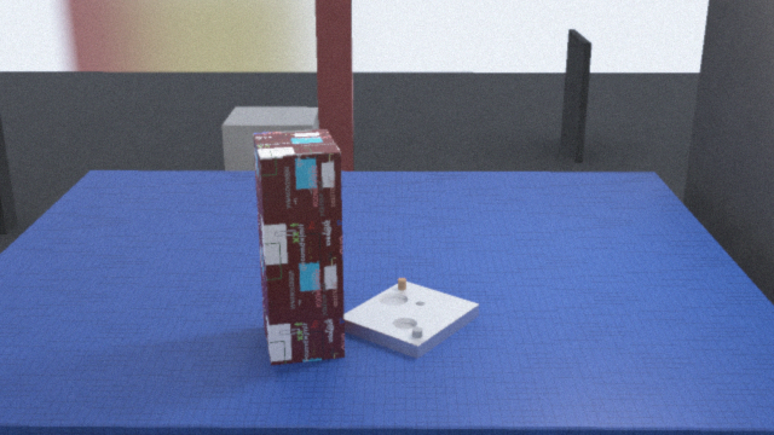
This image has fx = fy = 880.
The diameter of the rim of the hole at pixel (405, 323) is 3 cm.
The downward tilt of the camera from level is 21 degrees.
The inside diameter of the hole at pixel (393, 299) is 4 cm.
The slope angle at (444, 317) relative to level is 0 degrees.
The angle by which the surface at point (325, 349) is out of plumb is 0 degrees.
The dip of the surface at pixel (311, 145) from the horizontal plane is 0 degrees.
